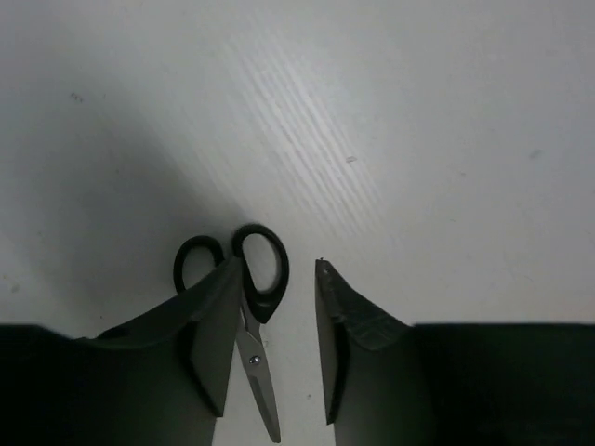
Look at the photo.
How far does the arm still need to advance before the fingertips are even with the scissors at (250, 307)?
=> 0.016 m.
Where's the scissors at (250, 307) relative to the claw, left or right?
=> Left.
